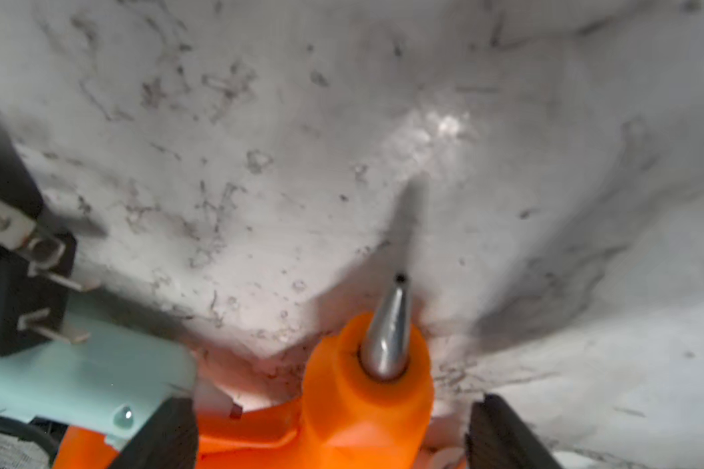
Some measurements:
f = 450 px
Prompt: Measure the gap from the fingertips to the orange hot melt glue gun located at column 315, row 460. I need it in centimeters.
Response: 1.6 centimeters

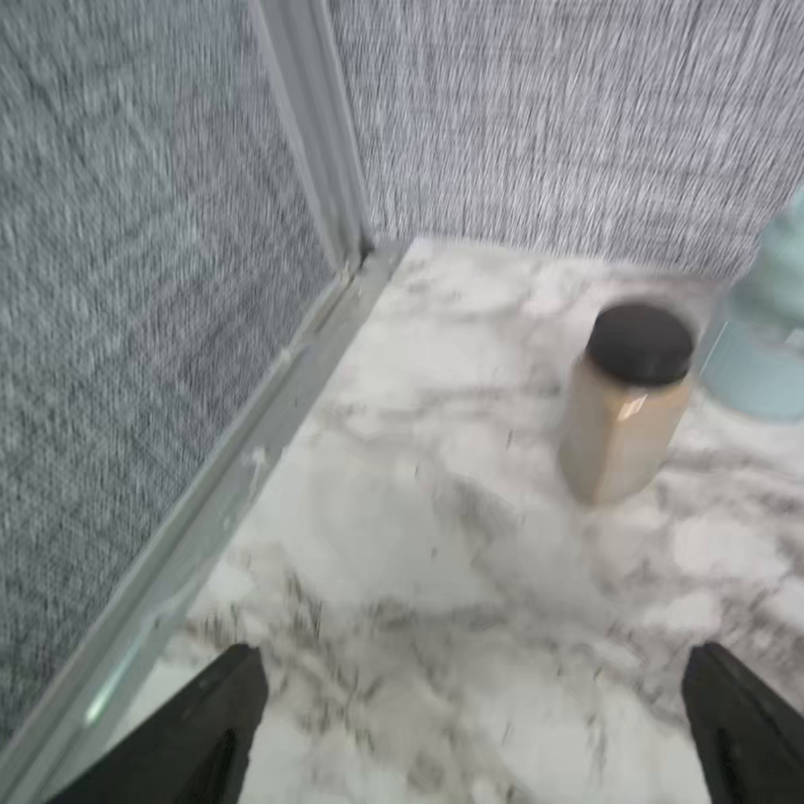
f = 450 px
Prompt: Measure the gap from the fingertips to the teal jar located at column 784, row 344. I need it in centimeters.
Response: 23.9 centimeters

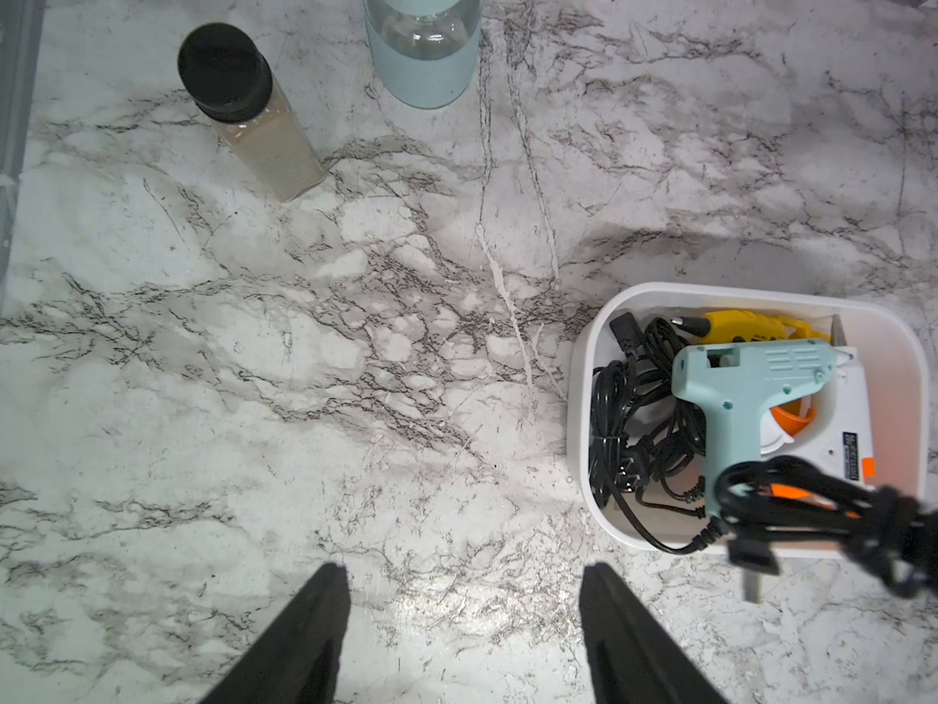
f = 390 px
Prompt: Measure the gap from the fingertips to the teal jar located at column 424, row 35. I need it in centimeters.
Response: 28.6 centimeters

